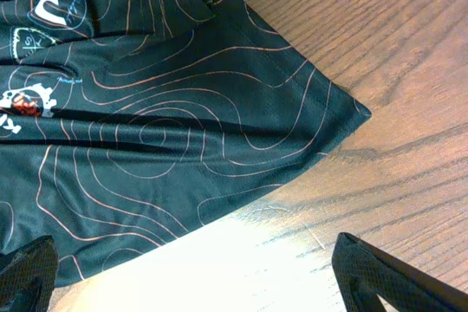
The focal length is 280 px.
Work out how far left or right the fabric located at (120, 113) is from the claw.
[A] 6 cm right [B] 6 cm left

[B]

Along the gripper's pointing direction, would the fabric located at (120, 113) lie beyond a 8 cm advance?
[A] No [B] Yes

[B]

